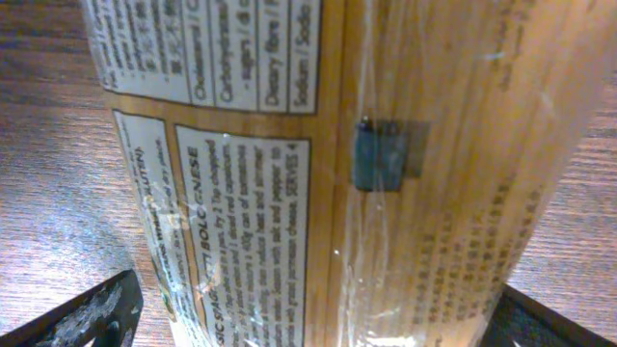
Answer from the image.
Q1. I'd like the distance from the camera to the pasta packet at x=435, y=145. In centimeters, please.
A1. 3.9 centimeters

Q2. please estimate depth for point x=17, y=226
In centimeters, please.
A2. 9.2 centimeters

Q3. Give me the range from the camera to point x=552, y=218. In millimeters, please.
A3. 85 millimeters

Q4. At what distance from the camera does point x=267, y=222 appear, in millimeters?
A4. 42 millimeters

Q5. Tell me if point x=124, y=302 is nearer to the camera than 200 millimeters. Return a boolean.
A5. true

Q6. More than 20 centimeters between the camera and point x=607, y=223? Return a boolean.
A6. false

